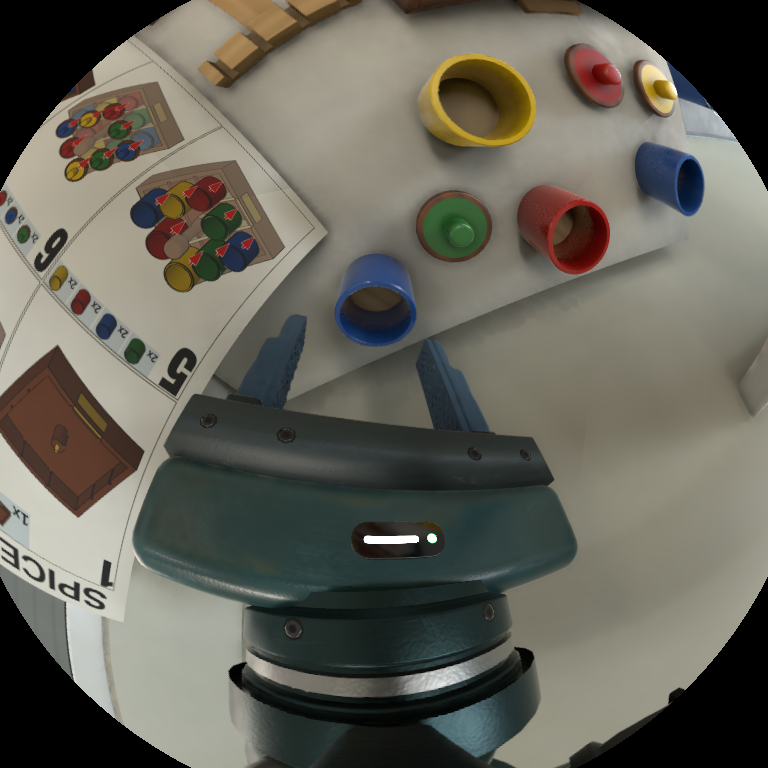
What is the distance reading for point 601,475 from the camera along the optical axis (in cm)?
11.4

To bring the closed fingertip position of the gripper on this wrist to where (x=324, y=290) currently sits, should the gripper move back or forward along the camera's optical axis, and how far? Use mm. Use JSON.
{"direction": "forward", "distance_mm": 44}

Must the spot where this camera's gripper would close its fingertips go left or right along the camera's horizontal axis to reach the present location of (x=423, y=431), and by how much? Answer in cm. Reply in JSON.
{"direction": "right", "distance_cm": 2.3}

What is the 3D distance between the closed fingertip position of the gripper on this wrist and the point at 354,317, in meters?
0.046

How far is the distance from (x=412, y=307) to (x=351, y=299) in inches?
2.42

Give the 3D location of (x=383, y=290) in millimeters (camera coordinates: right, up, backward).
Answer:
(0, 71, -189)

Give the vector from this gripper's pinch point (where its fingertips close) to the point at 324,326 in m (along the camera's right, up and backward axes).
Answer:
(-0.041, 0.026, -0.072)

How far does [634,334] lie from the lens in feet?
0.453

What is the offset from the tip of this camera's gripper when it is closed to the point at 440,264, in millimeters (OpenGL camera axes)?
(54, 64, -27)

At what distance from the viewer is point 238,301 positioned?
4.59 inches

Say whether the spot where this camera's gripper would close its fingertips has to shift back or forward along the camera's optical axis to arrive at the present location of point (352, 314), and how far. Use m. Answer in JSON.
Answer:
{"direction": "forward", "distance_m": 0.037}

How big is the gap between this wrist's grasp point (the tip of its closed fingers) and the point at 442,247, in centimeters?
8.5

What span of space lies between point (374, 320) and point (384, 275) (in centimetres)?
5.2

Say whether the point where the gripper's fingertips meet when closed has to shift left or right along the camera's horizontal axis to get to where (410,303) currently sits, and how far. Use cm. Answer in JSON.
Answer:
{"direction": "right", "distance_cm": 2.8}

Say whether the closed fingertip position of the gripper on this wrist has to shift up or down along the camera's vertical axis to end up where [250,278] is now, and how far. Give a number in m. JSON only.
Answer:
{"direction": "up", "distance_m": 0.032}

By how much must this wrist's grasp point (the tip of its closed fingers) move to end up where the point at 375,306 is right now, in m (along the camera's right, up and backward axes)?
(0.005, 0.037, -0.050)

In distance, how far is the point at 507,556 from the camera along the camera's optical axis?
0.044 meters

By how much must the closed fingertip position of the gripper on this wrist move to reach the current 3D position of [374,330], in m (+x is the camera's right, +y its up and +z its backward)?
(0.005, 0.014, -0.038)

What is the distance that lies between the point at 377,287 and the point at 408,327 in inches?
1.79

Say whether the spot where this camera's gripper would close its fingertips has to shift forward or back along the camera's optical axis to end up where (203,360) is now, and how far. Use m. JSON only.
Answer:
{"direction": "back", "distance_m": 0.044}
